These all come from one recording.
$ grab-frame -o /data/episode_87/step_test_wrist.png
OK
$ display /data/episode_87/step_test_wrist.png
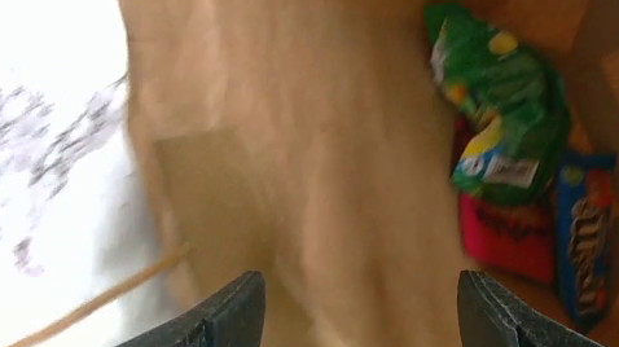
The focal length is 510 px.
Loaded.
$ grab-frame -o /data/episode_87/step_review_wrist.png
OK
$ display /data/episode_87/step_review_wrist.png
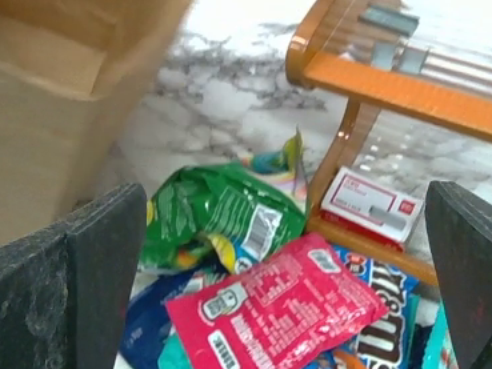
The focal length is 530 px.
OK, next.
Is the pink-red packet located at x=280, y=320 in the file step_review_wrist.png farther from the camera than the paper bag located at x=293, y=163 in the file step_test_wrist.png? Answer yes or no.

yes

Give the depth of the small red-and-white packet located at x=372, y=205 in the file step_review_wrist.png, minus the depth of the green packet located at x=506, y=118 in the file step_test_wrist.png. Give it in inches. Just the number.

2.9

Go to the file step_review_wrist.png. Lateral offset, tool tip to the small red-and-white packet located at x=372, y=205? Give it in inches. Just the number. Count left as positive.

-2.2

